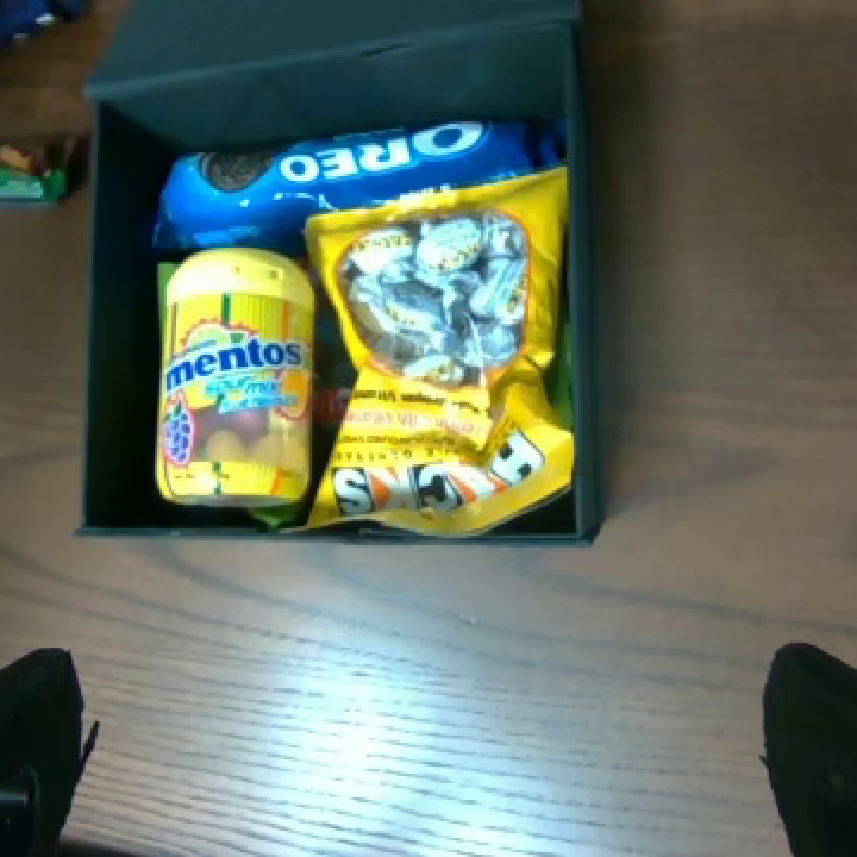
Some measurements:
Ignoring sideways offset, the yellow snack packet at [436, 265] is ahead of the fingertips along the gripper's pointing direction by 22.0 cm.
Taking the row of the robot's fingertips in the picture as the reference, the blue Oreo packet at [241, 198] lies above it.
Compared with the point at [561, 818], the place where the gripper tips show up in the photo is higher.
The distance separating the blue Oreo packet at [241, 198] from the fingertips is 28.3 cm.
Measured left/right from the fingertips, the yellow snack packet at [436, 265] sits 0.8 cm right.
